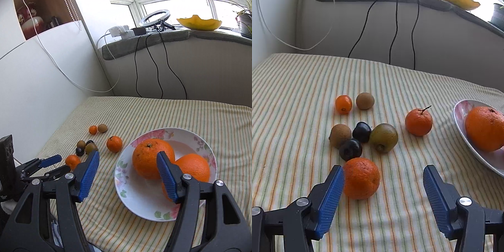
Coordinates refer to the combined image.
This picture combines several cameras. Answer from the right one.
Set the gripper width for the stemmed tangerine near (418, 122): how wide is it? 38 mm.
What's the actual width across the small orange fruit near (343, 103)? 24 mm.
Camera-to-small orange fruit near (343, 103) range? 225 mm.
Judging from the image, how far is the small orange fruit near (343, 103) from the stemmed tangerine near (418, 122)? 102 mm.
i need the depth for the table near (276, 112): 204 mm.
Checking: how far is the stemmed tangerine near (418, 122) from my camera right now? 216 mm.
